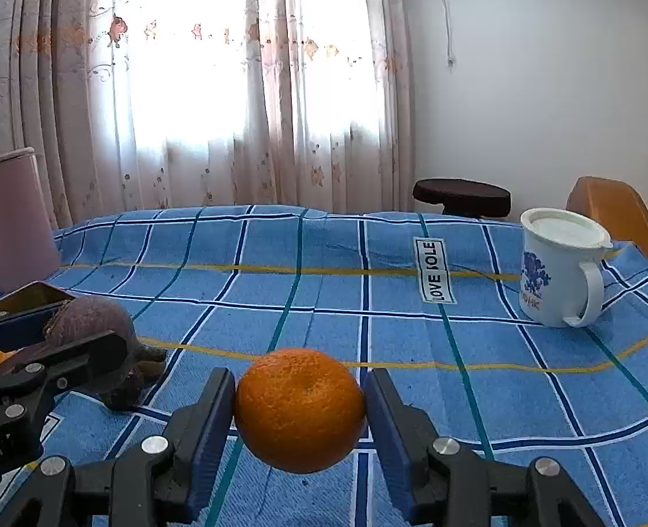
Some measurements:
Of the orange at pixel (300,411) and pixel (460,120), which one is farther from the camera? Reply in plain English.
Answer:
My answer is pixel (460,120).
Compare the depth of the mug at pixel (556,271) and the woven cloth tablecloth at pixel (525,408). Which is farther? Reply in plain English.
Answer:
The mug is the more distant one.
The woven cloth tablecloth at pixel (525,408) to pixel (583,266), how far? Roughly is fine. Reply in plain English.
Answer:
Estimated: 6 inches.
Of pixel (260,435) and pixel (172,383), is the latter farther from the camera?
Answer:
yes
